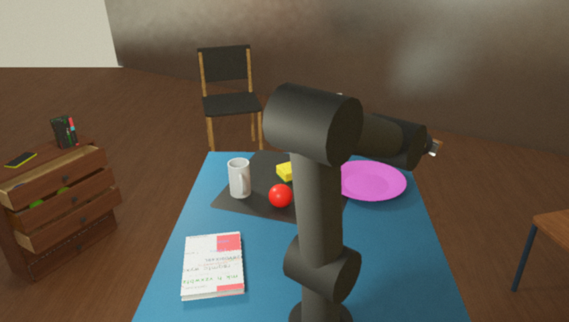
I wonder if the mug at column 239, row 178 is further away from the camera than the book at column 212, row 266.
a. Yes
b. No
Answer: a.
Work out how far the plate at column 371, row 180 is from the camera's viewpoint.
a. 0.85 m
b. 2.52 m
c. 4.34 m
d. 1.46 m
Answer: d.
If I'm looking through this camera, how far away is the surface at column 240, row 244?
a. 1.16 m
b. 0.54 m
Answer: a.
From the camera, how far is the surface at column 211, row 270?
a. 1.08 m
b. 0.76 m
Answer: a.
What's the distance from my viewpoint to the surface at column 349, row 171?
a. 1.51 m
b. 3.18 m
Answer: a.
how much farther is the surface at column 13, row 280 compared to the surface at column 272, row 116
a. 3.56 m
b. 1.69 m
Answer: b.
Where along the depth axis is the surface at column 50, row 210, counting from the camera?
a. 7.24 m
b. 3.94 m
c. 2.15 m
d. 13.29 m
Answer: c.
